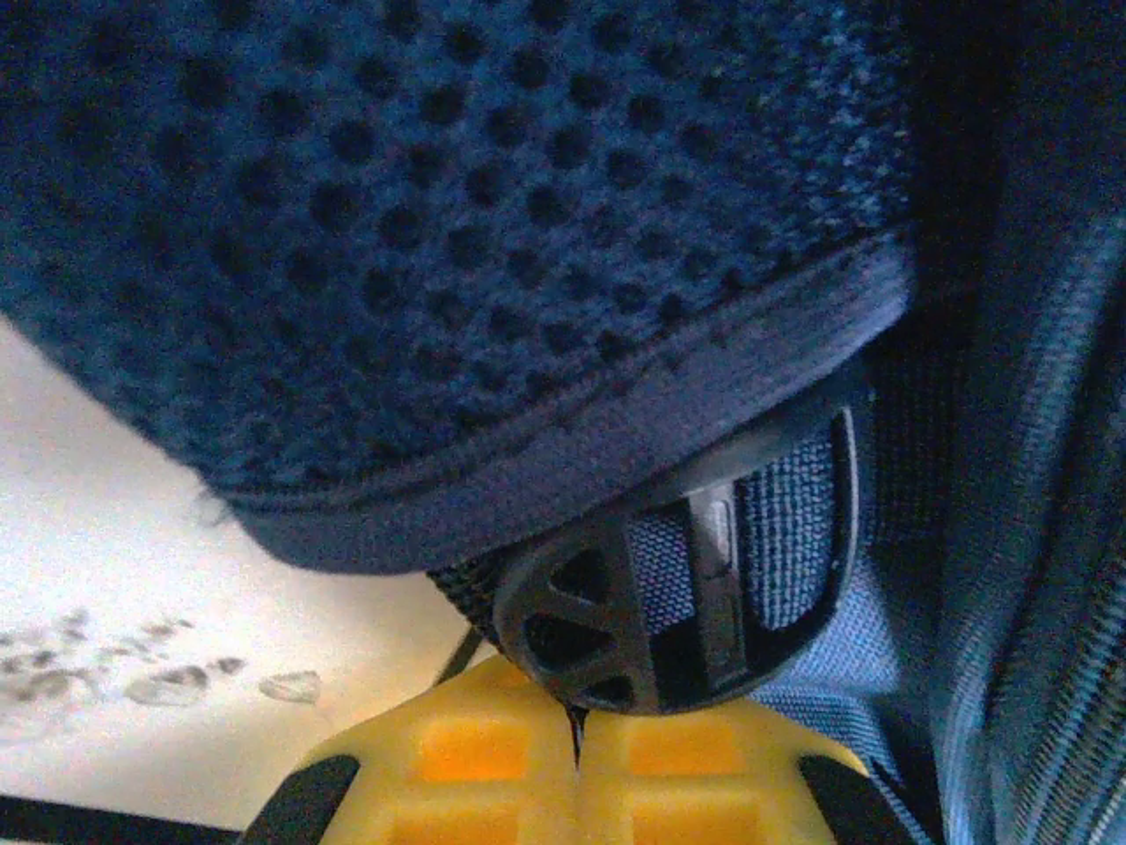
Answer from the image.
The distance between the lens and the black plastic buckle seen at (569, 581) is 6.3 cm.
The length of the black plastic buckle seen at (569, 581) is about 3.5 cm.
